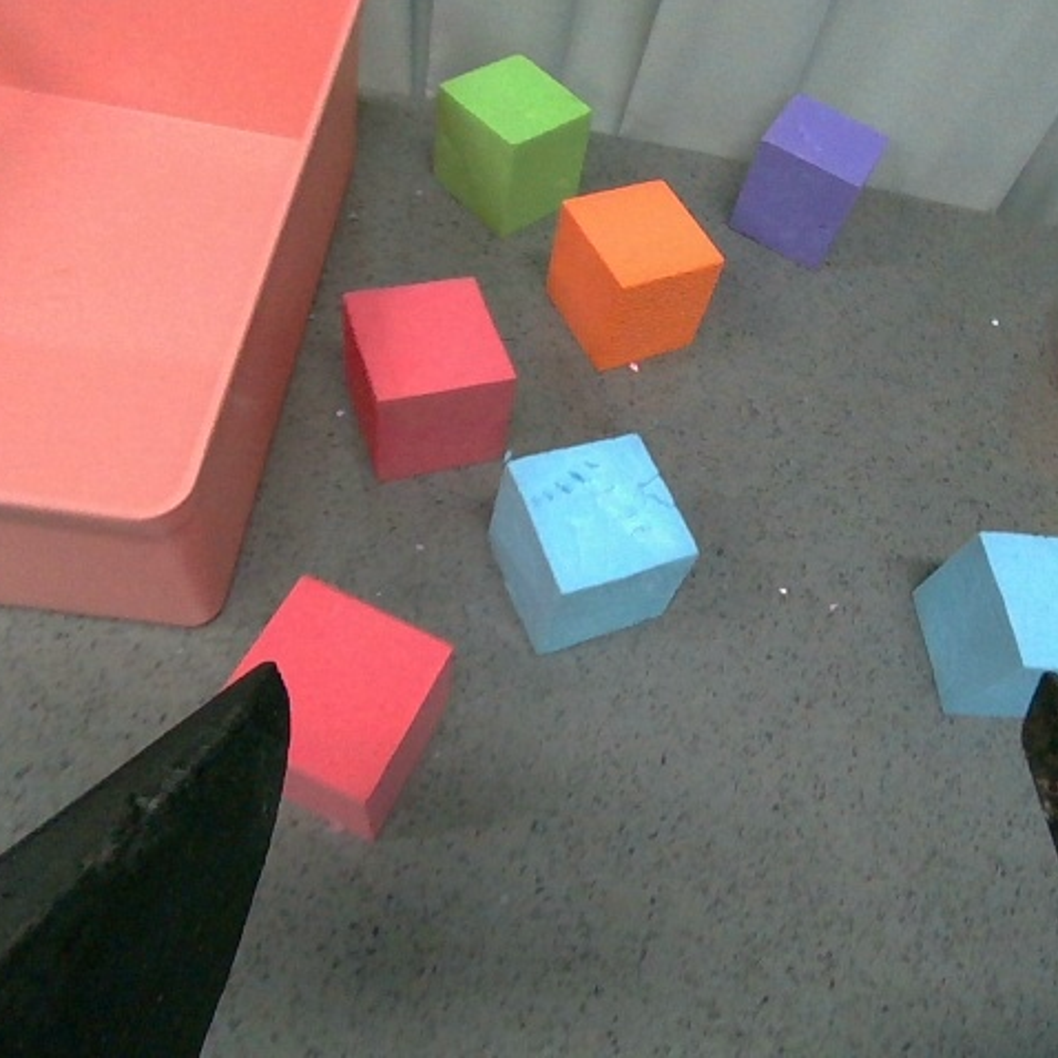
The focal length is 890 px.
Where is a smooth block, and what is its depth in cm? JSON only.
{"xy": [594, 543], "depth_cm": 33.3}
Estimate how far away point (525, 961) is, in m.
0.308
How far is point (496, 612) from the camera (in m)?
0.377
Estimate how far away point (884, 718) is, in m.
0.384
